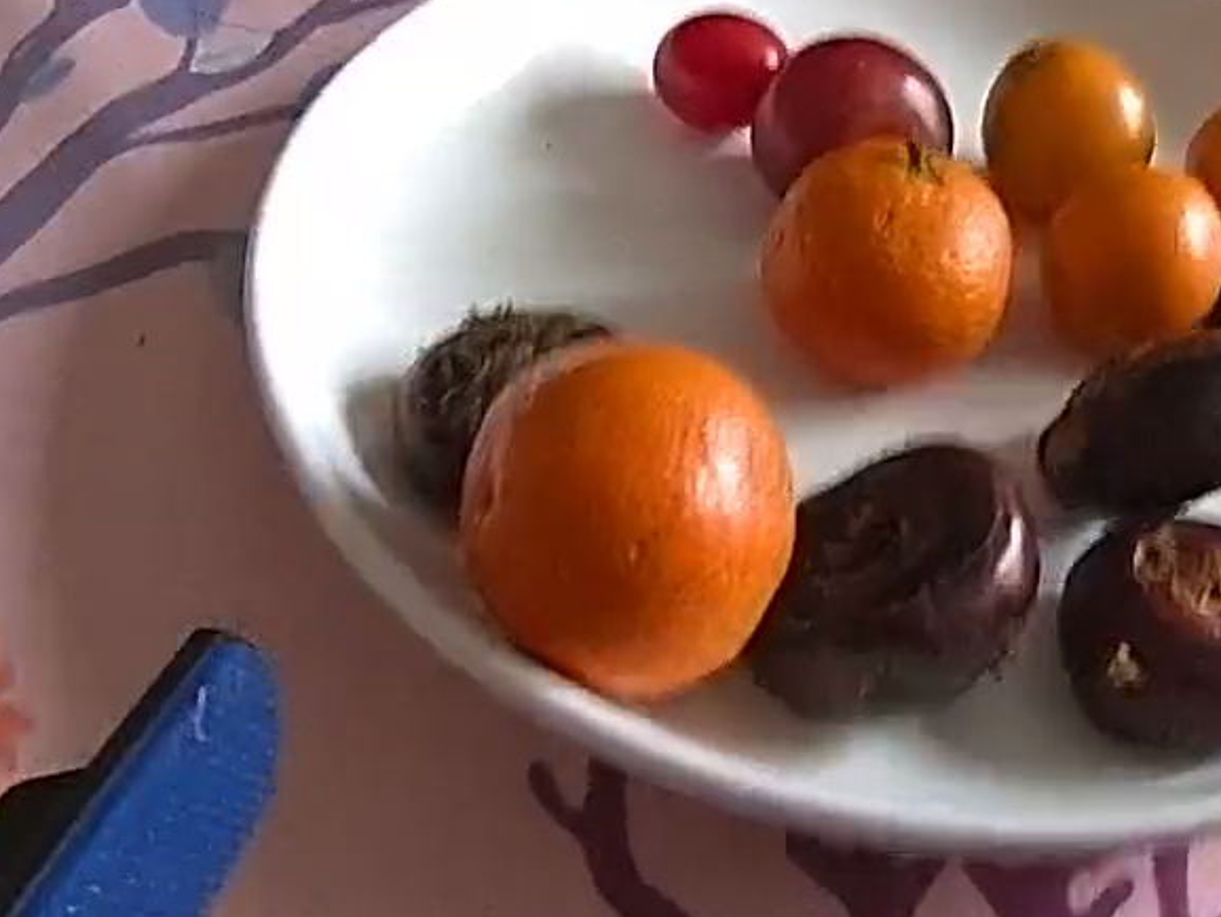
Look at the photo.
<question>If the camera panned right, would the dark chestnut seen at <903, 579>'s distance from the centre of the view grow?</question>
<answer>no</answer>
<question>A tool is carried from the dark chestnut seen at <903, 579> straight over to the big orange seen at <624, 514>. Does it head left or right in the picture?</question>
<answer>left</answer>
